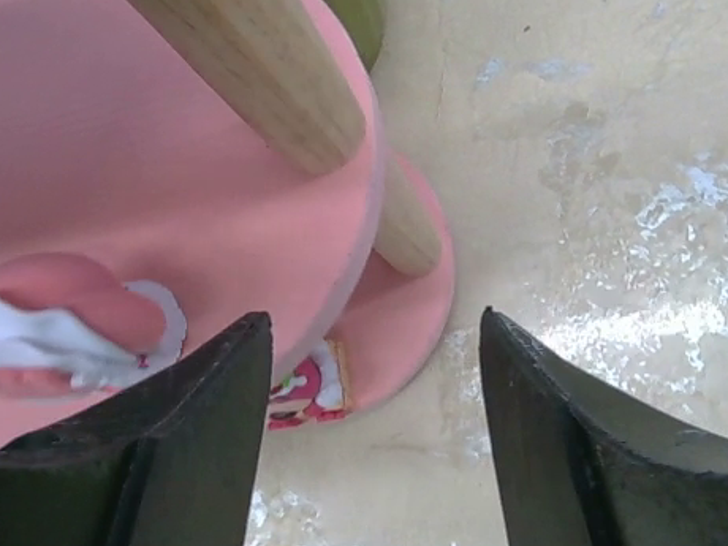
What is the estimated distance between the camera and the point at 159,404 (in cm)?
9.0

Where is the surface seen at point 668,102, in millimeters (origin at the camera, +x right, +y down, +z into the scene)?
(181, -101, 359)

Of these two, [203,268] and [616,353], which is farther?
[616,353]

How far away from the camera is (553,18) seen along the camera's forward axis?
38.9 cm

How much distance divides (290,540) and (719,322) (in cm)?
26.8

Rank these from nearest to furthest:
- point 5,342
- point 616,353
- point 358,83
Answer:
point 5,342
point 358,83
point 616,353

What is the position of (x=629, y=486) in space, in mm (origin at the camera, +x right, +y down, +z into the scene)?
(26, 21, 61)

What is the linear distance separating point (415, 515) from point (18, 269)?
265mm

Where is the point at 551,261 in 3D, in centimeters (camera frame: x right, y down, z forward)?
(10.8, -0.7, 35.8)

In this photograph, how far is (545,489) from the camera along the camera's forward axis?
9.1 cm

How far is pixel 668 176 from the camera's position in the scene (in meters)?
0.350

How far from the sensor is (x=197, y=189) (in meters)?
0.200

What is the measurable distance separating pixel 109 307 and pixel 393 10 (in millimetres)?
337

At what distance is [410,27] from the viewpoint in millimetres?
414

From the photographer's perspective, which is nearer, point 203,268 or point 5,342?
point 5,342

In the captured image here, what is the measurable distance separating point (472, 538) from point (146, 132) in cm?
26.5

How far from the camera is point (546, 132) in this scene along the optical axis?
375mm

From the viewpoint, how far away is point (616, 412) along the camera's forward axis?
0.086 meters

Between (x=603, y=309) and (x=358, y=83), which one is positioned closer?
(x=358, y=83)

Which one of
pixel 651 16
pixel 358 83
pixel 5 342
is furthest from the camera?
pixel 651 16

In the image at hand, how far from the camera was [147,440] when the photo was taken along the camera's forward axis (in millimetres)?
74

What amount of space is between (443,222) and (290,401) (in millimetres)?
133

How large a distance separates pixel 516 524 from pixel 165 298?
12.3 centimetres
